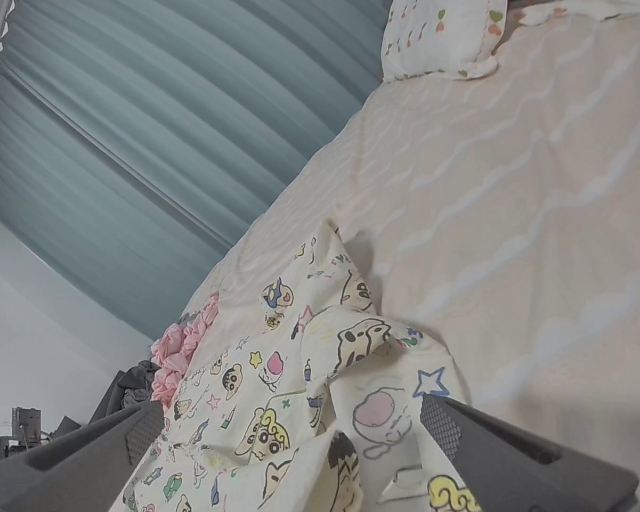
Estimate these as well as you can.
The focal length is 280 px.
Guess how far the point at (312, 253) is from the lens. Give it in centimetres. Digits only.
28.3
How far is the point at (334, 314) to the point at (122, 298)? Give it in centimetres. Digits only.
257.4
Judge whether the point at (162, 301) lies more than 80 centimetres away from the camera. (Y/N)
Y
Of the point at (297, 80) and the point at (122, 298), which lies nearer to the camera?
point at (297, 80)
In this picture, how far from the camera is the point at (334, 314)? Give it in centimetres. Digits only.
21.5
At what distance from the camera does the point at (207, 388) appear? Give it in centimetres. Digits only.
40.1
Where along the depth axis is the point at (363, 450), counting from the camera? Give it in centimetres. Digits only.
13.2
